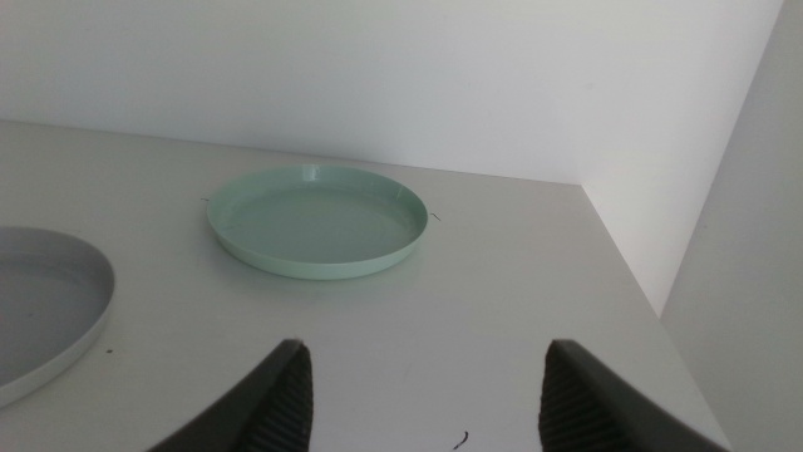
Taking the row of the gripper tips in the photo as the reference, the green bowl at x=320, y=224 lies above it.
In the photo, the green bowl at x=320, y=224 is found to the left of the gripper.
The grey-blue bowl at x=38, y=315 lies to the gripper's left.
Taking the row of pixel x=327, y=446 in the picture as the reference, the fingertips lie above it.
